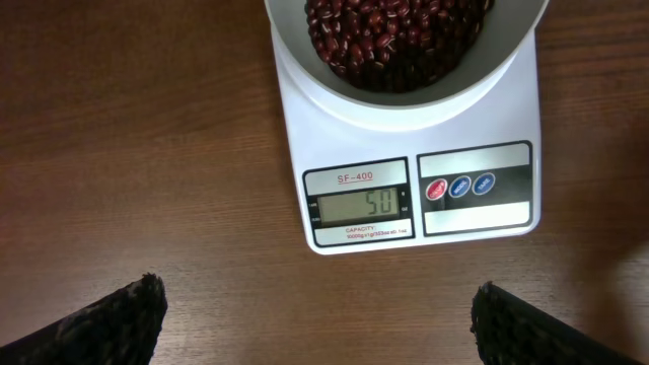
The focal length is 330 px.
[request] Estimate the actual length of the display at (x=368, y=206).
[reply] 5.2 cm
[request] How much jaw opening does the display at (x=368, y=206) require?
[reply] 2.0 cm
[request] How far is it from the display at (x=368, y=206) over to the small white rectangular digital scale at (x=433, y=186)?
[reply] 4.3 cm
